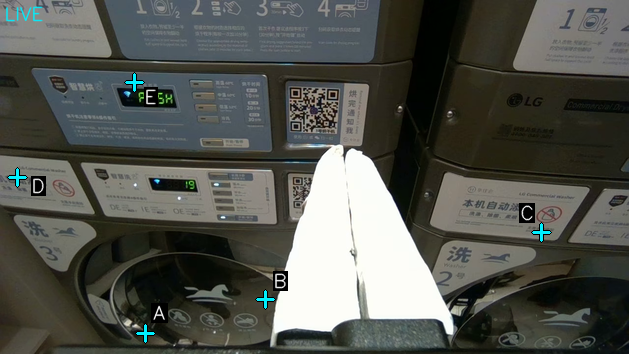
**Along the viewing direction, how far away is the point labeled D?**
The point labeled D sits about 0.498 meters away.

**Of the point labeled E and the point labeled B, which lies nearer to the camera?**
The point labeled E, it seems.

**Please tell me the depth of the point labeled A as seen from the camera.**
0.727 meters, roughly.

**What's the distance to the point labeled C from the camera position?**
Close to 0.488 meters.

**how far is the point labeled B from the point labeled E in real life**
I'd say 0.475 meters.

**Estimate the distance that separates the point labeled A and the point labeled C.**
About 0.812 meters apart.

